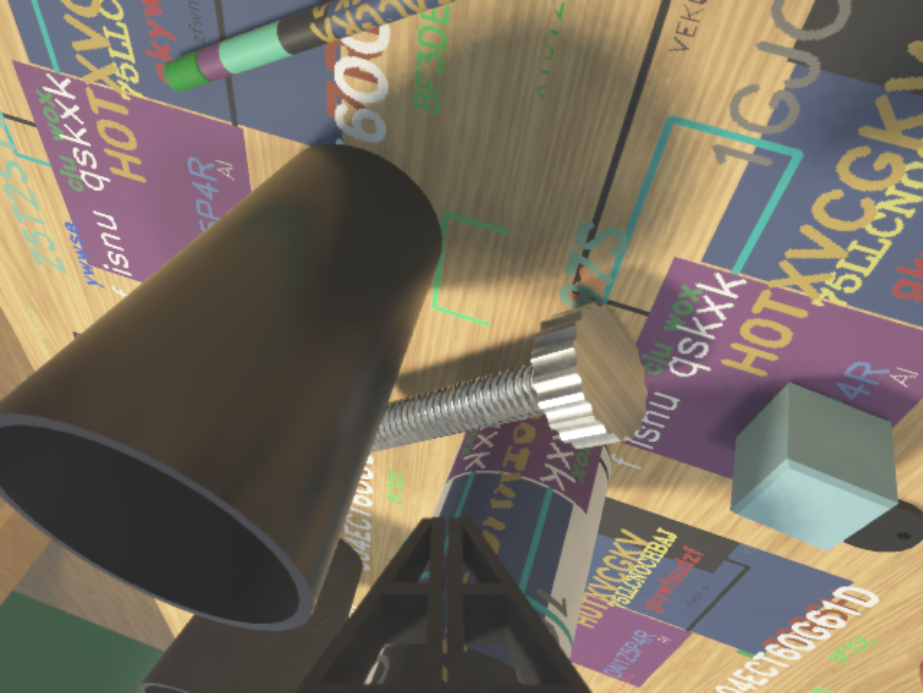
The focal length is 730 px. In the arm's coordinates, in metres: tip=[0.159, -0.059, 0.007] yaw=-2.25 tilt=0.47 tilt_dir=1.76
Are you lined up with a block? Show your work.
Block: pixel (814, 468)
Going straight down, the gripper lands at: (568, 210)
Gap right in the picture ≈ 0.076 m
Gap up in the picture ≈ -0.042 m
Picture right, in the arm's axes = (cos(yaw), sin(yaw)) = (cos(-2.25), sin(-2.25)) = (-0.628, -0.778)
Picture up, in the arm's axes = (-sin(yaw), cos(yaw)) = (0.778, -0.628)
Move = gap right · picture right + gap up · picture up = 0.076 · (-0.628, -0.778) + (-0.042) · (0.778, -0.628) = (-0.080, -0.033) m
New position = tip + move = (0.159, -0.059) + (-0.080, -0.033) = (0.079, -0.092) m
Distance to move = √((-0.080)² + (-0.033)²) = 0.087 m
Lined up (within 0.02 m)? 0.087 ≥ 0.02, so no
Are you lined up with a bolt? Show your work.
Bolt: pixel (567, 380)
Going straight down, the gripper lands at: (568, 210)
Gap right in the picture ≈ 0.011 m
Gap up in the picture ≈ -0.027 m
Picture right, in the arm's axes = (cos(yaw), sin(yaw)) = (cos(-2.25), sin(-2.25)) = (-0.628, -0.778)
Picture up, in the arm's axes = (-sin(yaw), cos(yaw)) = (0.778, -0.628)
Move = gap right · picture right + gap up · picture up = 0.011 · (-0.628, -0.778) + (-0.027) · (0.778, -0.628) = (-0.028, 0.008) m
New position = tip + move = (0.159, -0.059) + (-0.028, 0.008) = (0.131, -0.051) m
Distance to move = √((-0.028)² + 0.008²) = 0.029 m
Lined up (within 0.02 m)? 0.029 ≥ 0.02, so no
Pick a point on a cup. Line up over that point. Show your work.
Cup: pixel (232, 396)
Going straight down, the gripper lands at: (568, 210)
Gap right in the picture ≈ -0.044 m
Gap up in the picture ≈ 0.011 m, ignoring height (the point only appears below the landing spot because of the viewpoint)
Picture right, in the arm's axes = (cos(yaw), sin(yaw)) = (cos(-2.25), sin(-2.25)) = (-0.628, -0.778)
Picture up, in the arm's axes = (-sin(yaw), cos(yaw)) = (0.778, -0.628)
Move = gap right · picture right + gap up · picture up = -0.044 · (-0.628, -0.778) + 0.011 · (0.778, -0.628) = (0.036, 0.027) m
New position = tip + move = (0.159, -0.059) + (0.036, 0.027) = (0.195, -0.032) m
Distance to move = √(0.036² + 0.027²) = 0.045 m
Lined up already (within 0.02 m)? 0.045 ≥ 0.02, so no
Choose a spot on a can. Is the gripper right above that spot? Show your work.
Can: pixel (527, 527)
Going straight down, the gripper lands at: (568, 210)
Gap right in the picture ≈ 0.009 m, ignoring height (the point only appears left of the landing spot because of the viewpoint)
Gap up in the picture ≈ -0.076 m
Picture right, in the arm's axes = (cos(yaw), sin(yaw)) = (cos(-2.25), sin(-2.25)) = (-0.628, -0.778)
Picture up, in the arm's axes = (-sin(yaw), cos(yaw)) = (0.778, -0.628)
Move = gap right · picture right + gap up · picture up = 0.009 · (-0.628, -0.778) + (-0.076) · (0.778, -0.628) = (-0.065, 0.041) m
New position = tip + move = (0.159, -0.059) + (-0.065, 0.041) = (0.094, -0.018) m
Distance to move = √((-0.065)² + 0.041²) = 0.077 m
Lined up (within 0.02 m)? 0.077 ≥ 0.02, so no
